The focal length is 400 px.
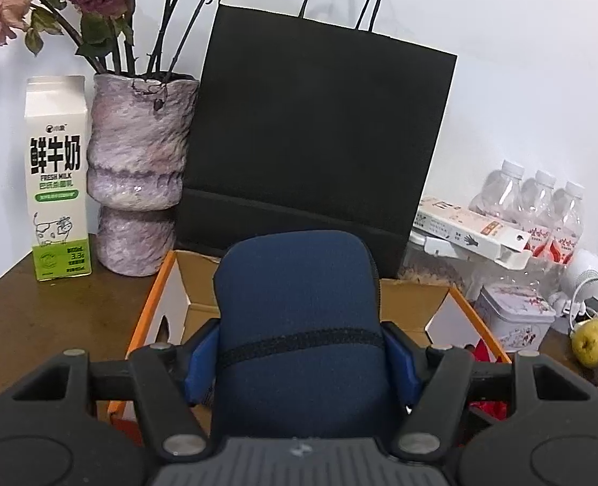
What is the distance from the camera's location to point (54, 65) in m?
0.46

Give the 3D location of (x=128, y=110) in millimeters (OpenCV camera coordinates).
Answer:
(-176, -135, 369)

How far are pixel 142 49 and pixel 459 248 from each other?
473mm

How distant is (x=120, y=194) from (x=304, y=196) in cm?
20.2

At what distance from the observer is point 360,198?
0.42 m

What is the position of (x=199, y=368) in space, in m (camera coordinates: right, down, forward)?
(-0.029, 0.037, 0.112)

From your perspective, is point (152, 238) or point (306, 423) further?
point (152, 238)

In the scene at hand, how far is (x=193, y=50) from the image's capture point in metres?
0.46

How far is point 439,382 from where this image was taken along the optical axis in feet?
0.28

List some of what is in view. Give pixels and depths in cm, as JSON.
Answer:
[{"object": "rose", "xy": [484, 350], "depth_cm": 36.9}, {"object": "dark blue soft pouch", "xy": [300, 307], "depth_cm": 13.5}, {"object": "open orange cardboard box", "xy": [155, 301], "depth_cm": 32.1}, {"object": "black paper bag", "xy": [316, 135], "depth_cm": 39.6}, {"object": "milk carton", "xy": [56, 178], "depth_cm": 37.3}]

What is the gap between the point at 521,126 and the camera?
48.6 cm

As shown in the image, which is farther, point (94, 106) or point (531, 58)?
point (531, 58)

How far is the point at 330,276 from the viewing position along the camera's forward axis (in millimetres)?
147

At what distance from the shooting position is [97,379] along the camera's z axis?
90 millimetres

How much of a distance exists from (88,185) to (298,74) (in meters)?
0.27

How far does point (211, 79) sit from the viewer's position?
1.233ft

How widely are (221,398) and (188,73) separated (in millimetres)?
457

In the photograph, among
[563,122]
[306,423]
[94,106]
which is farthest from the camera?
[563,122]
